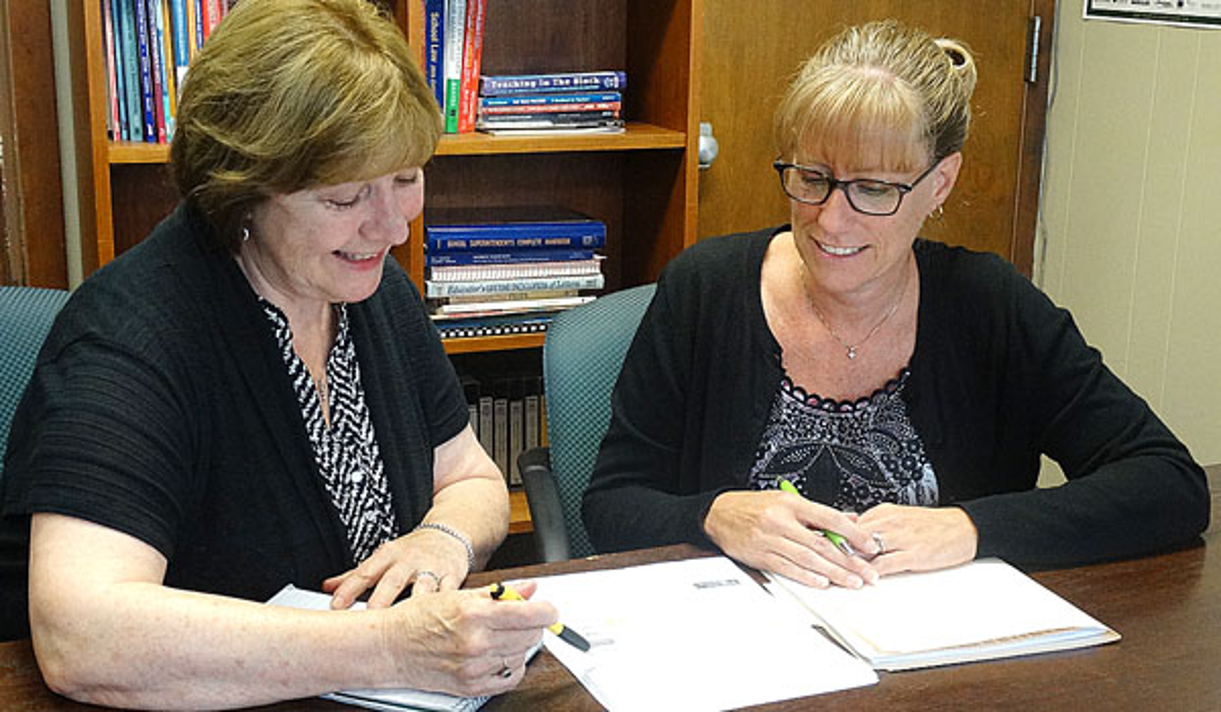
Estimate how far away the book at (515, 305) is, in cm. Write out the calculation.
Opposite edges: (434, 312), (594, 300)
True size: about 32.1 cm
Size in pixels = sqrt((594 - 434)^2 + (312 - 300)^2) = 160 px
Focal length: about 1430 px
Depth = focal length * true size / size in pixels = 1430 * 32.1 / 160 = 286.9 cm
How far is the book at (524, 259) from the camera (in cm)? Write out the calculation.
Opposite edges: (426, 260), (601, 253)
True size: about 35.4 cm
Size in pixels = sqrt((601 - 426)^2 + (260 - 253)^2) = 175 px
Depth = focal length * true size / size in pixels = 1430 * 35.4 / 175 = 289.3 cm
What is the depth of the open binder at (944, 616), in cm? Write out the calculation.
Opposite edges: (767, 577), (1119, 638)
True size: about 36.0 cm
Size in pixels = sqrt((1119 - 767)^2 + (638 - 577)^2) = 357 px
Depth = focal length * true size / size in pixels = 1430 * 36.0 / 357 = 144.2 cm
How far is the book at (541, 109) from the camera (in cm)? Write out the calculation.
Opposite edges: (479, 108), (622, 108)
True size: about 28.5 cm
Size in pixels = 622 - 479 = 143 px
Depth = focal length * true size / size in pixels = 1430 * 28.5 / 143 = 285.0 cm
